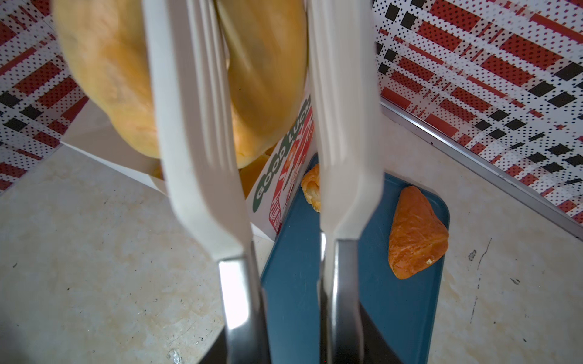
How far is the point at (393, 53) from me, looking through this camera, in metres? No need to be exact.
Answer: The depth is 0.41 metres.
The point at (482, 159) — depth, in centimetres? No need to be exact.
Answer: About 44 centimetres from the camera.
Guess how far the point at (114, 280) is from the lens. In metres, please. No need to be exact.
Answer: I'd say 0.33 metres.
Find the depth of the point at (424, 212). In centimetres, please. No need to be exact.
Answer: Somewhere near 33 centimetres.
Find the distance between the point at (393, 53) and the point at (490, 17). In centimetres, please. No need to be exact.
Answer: 14 centimetres or so.
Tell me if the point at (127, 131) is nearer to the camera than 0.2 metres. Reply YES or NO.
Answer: YES
